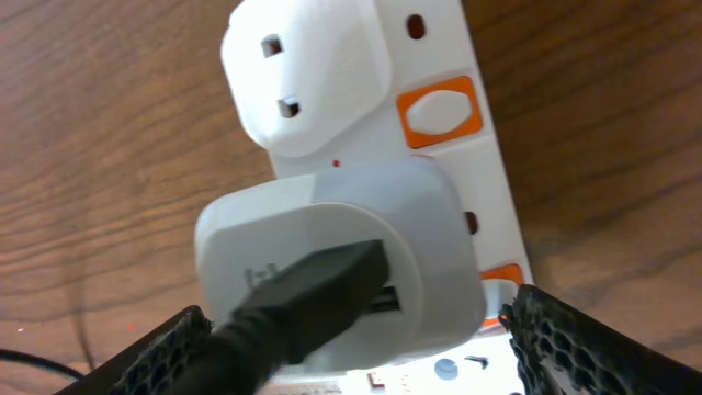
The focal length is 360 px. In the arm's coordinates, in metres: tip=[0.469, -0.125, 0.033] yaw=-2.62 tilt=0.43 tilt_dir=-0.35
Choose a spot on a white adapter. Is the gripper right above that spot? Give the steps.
White adapter: at (303, 214)
Spot straight below the gripper: (346, 326)
Gap right in the image ≈ -0.004 m
Gap up in the image ≈ 0.032 m
Image right, in the arm's axes = (cos(yaw), sin(yaw)) = (cos(-2.62), sin(-2.62)) = (-0.867, -0.498)
Image up, in the arm's axes = (-sin(yaw), cos(yaw)) = (0.498, -0.867)
Move = gap right × image right + gap up × image up = -0.004 × (-0.867, -0.498) + 0.032 × (0.498, -0.867) = (0.019, -0.026) m
Goal = tip + move = (0.469, -0.125) + (0.019, -0.026) = (0.488, -0.151) m
Distance to move = √(0.019² + (-0.026)²) = 0.032 m
Lined up (within 0.02 m)? 0.032 ≥ 0.02, so no
